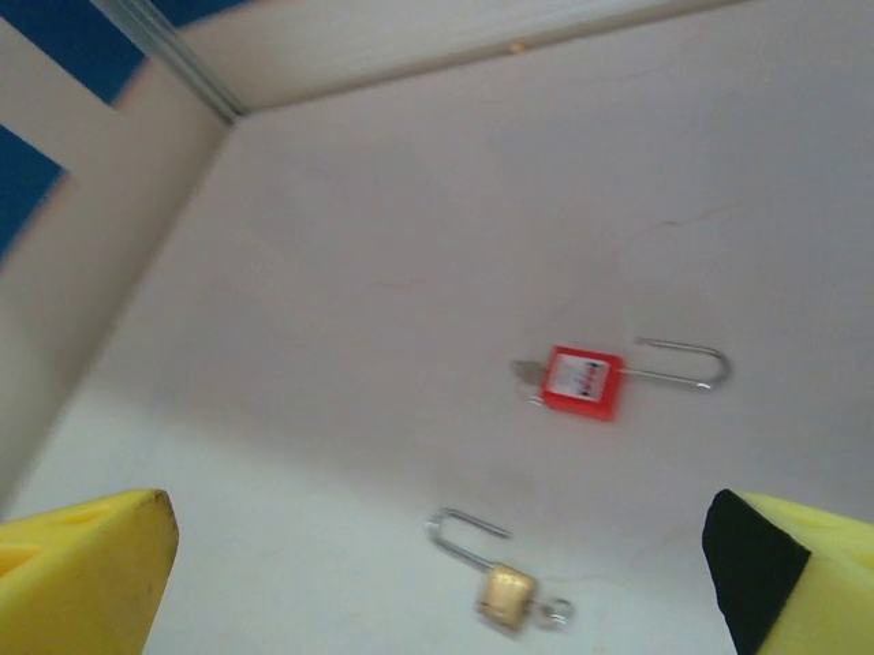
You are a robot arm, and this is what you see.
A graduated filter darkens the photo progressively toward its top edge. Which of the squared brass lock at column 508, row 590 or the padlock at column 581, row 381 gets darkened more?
the padlock

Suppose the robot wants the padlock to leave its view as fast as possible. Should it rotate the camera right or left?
left

